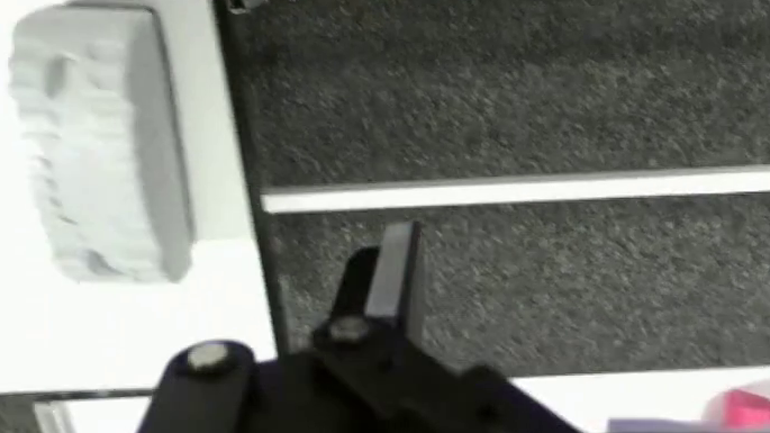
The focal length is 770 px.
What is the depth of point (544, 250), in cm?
131.6
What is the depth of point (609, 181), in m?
1.036
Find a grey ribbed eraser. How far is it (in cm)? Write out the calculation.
Position in the image: (91, 92)
Edge pixels: (77, 7), (122, 280)
Span in pixels = √((122 - 77)² + (280 - 7)²) = 277 px
Actual span ≈ 12.8 cm
Distance = focal length · actual span / span in pixels = 770 · 12.8 / 277 = 35.6 cm
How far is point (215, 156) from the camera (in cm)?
40.1
